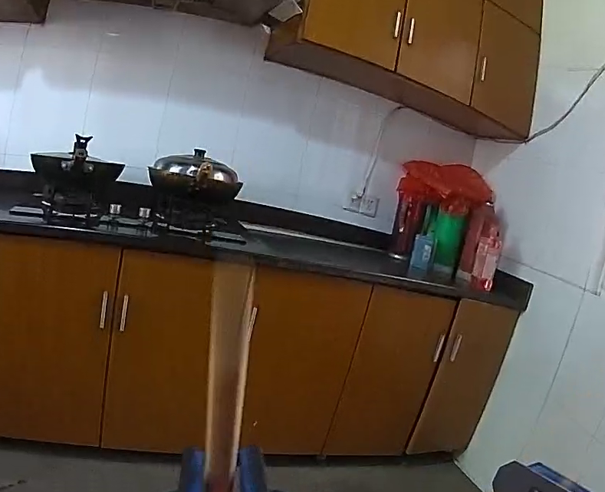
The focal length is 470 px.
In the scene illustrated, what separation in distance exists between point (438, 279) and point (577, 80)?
1.119 meters

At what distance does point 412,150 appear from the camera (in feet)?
7.183

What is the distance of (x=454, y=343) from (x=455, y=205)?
2.014 feet

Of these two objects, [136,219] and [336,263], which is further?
[336,263]

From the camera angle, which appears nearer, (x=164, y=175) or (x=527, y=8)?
(x=164, y=175)

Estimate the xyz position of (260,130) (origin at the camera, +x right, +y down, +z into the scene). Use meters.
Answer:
(-0.160, -0.482, 1.911)

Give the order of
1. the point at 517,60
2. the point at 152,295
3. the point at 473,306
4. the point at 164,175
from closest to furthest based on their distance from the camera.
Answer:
the point at 152,295 < the point at 164,175 < the point at 473,306 < the point at 517,60

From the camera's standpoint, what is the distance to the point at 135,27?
165.2 centimetres

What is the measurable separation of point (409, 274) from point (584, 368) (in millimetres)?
774

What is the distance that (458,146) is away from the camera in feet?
7.483

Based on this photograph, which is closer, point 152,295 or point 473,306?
point 152,295

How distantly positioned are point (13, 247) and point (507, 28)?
6.894 feet

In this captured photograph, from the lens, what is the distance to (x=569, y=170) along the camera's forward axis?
1734 mm

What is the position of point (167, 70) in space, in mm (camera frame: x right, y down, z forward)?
(-497, -717, 1734)

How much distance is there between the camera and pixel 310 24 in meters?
1.521

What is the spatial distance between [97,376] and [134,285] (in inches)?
12.20

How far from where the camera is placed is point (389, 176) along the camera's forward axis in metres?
2.164

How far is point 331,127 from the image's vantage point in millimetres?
2023

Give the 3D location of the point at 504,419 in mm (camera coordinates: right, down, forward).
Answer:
(886, 679, 1783)

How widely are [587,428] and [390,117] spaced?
5.028 feet

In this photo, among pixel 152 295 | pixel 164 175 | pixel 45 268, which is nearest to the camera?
pixel 45 268

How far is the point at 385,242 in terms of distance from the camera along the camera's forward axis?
218.8 cm

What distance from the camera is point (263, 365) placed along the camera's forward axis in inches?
57.85
